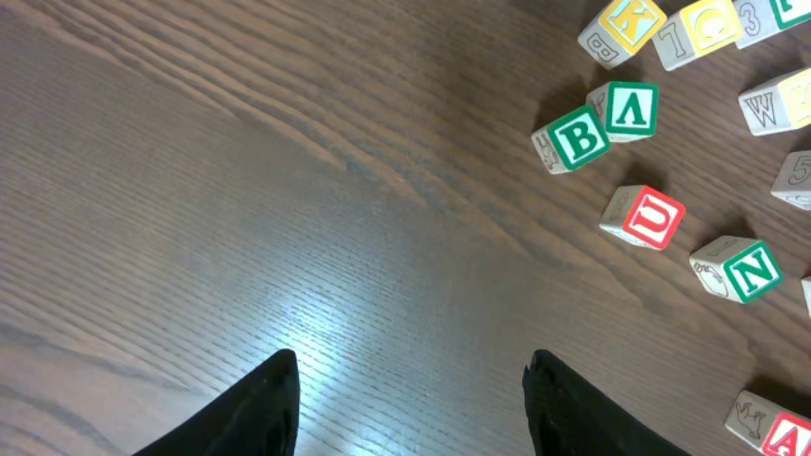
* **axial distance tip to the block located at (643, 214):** 6 inches.
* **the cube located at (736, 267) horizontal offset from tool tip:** Right: 8 inches.
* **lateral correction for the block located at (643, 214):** Right: 6 inches.
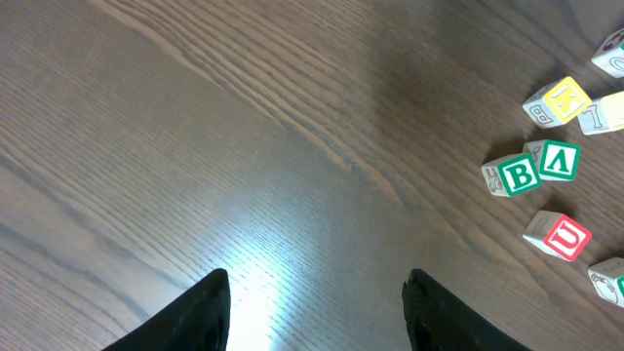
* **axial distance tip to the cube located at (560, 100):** 8 inches.
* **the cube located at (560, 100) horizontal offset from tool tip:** Right: 8 inches.
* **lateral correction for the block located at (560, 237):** Right: 8 inches.
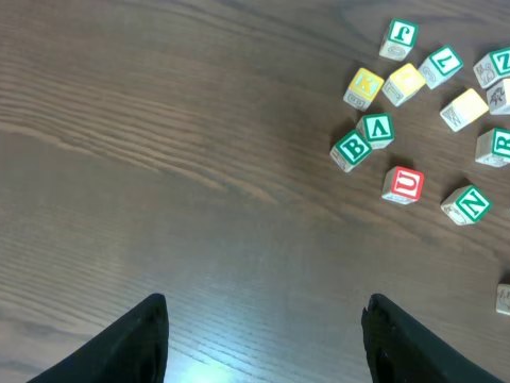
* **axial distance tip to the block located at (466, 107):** 12 inches.
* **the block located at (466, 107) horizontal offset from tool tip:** Right: 9 inches.
